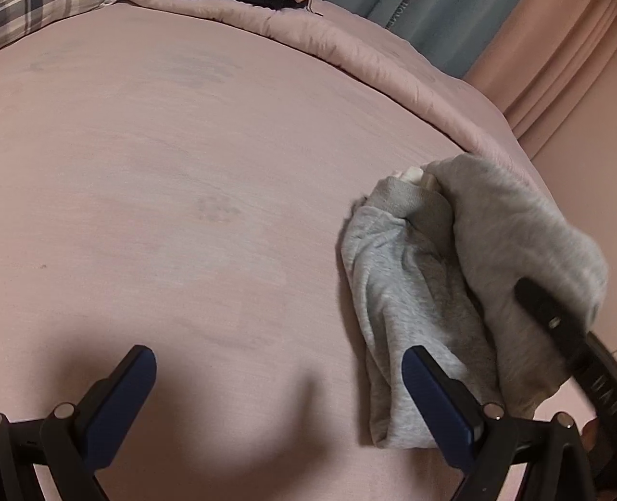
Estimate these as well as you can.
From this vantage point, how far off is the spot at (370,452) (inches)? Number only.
5.9
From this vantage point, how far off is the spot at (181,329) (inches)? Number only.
5.9
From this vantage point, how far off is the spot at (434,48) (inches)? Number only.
40.9
